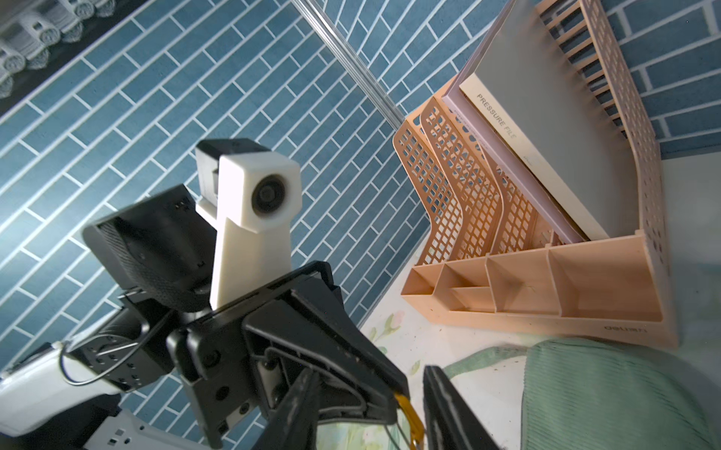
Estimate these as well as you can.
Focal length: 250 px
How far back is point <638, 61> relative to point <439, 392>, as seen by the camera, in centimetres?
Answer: 27
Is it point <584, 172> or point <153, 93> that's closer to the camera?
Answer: point <584, 172>
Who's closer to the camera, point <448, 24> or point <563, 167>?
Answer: point <563, 167>
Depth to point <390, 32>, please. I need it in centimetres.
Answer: 57
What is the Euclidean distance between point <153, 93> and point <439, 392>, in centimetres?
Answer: 76
